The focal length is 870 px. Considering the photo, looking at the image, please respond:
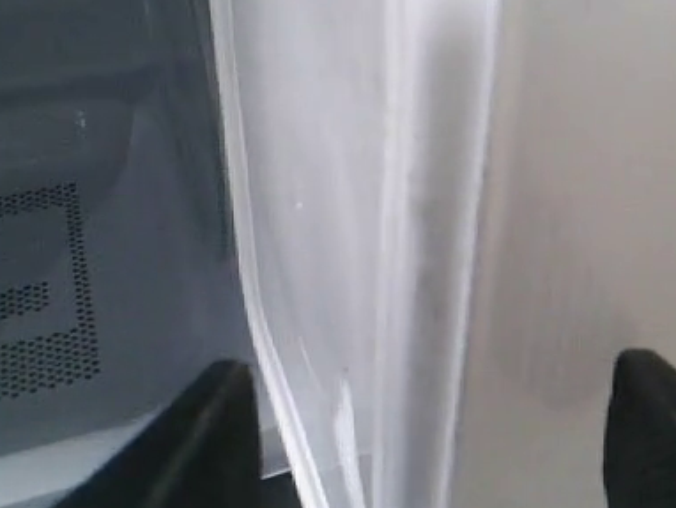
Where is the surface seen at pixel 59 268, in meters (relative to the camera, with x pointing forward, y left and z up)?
(0.439, 0.133, -0.006)

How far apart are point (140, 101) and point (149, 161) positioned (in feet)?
0.141

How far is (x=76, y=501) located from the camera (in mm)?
87

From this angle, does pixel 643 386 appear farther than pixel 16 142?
No

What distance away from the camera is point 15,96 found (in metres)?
0.488

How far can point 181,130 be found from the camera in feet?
1.521

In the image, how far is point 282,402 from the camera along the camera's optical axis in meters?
0.236

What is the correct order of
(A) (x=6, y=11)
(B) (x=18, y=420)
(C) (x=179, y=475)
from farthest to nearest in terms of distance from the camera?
(A) (x=6, y=11) → (B) (x=18, y=420) → (C) (x=179, y=475)

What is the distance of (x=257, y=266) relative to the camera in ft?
0.755

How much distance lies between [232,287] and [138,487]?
299mm

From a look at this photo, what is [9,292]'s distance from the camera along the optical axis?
42.6 cm

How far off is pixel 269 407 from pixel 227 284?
9.0cm

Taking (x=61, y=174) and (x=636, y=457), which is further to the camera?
(x=61, y=174)

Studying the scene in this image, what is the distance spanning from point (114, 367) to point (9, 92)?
189 mm

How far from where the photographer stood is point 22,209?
0.469m

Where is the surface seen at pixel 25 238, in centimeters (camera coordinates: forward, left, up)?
(45.5, 15.4, 0.9)

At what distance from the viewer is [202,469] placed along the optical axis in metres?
0.097

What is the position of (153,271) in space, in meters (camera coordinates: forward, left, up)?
(0.420, 0.085, -0.008)

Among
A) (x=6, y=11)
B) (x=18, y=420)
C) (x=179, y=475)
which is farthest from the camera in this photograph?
(x=6, y=11)

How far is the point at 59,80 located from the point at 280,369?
1.035 feet

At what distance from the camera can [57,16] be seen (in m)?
0.464

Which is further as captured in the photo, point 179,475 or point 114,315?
point 114,315
